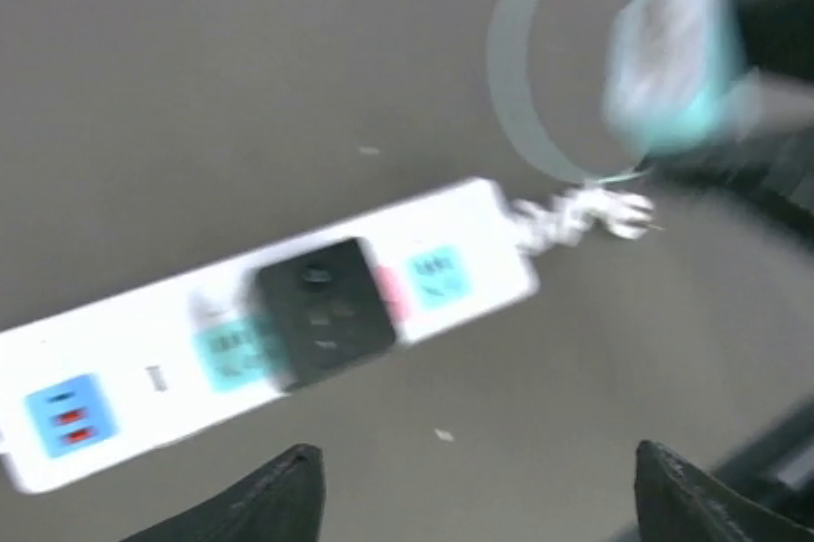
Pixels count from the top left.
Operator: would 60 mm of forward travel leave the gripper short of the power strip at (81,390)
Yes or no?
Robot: yes
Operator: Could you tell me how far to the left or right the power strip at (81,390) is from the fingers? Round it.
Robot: 19 cm left
